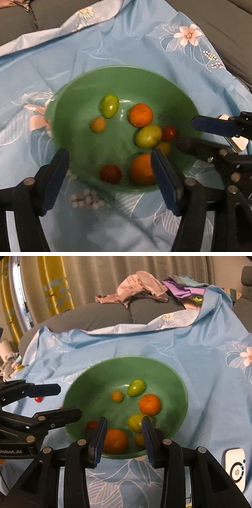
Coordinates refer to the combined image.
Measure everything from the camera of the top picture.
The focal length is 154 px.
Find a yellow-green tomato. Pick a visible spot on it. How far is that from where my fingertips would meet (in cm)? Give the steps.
Where the fingertips would meet: pixel (111, 152), depth ≈ 13.1 cm
Yellow-green tomato: pixel (148, 135), depth ≈ 22.8 cm
Ahead = object depth - fingertip depth = 22.8 - 13.1 = 9.7 cm
Right of the fingertips ≈ 5.6 cm
Down from the fingertips ≈ 0.2 cm
Straight-line distance = sqrt(ahead^2 + right^2 + down^2) = sqrt(9.7^2 + 5.6^2 + 0.2^2) = 11.2 cm
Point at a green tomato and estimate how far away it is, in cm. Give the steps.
Pixel: (109, 105)
Opposite edges: (109, 94), (109, 118)
Span in the image = 118 - 94 = 24 px
Physical span ≈ 4.3 cm
Distance from the camera = focal length * physical span / span in the image = 154 * 4.3 / 24 = 27.6 cm
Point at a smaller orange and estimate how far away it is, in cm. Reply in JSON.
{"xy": [141, 115], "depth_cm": 25.0}
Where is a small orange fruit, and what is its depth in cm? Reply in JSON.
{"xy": [98, 124], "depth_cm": 24.7}
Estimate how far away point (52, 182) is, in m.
0.08
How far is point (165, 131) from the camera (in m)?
0.23
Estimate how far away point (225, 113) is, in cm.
31.9
